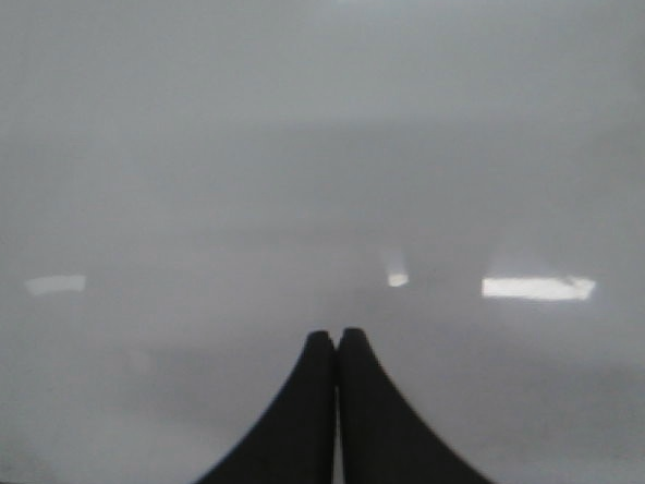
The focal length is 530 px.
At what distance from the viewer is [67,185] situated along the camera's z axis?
19.6cm

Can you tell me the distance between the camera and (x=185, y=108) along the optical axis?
0.19m

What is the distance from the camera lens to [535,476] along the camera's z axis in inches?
6.46

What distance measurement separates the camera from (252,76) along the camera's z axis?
0.592 feet

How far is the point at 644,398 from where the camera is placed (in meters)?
0.16

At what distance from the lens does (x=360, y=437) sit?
0.245 feet

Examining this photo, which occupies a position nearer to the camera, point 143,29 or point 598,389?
point 598,389

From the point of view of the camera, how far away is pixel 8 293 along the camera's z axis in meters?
0.20

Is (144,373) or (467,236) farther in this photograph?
(144,373)

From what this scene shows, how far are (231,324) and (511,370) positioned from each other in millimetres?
92

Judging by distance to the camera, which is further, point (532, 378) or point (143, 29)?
point (143, 29)

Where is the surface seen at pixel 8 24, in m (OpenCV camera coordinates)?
(-0.116, -0.081, 0.199)

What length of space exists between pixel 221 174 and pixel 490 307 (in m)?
0.10

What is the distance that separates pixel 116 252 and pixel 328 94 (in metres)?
0.09

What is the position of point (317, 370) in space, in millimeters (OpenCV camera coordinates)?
(-1, 22, 94)

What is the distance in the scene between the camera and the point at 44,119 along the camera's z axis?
0.647 feet

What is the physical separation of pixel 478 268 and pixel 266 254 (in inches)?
2.73

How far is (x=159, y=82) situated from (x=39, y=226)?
0.07 metres

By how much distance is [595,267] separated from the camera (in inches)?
6.25

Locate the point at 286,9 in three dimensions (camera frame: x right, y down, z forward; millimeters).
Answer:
(-12, -78, 178)

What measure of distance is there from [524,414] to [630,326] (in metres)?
0.04
